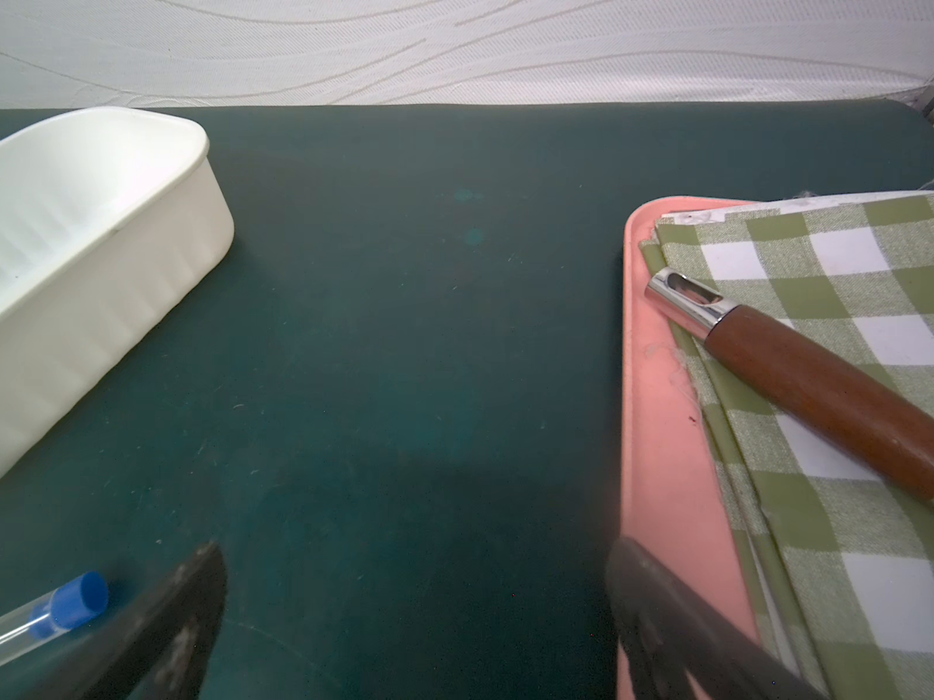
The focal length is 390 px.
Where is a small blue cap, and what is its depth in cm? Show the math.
Position in the image: (76, 604)
Edges: (58, 588), (78, 626)
Size in pixels = √((78 − 58)² + (626 − 588)²) = 43 px
Actual size ≈ 1.5 cm
Distance from the camera = focal length × actual size / size in pixels = 390 × 1.5 / 43 = 13.6 cm
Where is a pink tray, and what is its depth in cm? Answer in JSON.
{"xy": [672, 508], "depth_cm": 14.7}
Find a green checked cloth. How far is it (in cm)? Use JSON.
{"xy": [847, 550], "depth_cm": 13.2}
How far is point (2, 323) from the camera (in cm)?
16.4
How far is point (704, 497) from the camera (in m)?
0.149
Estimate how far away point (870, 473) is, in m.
0.144
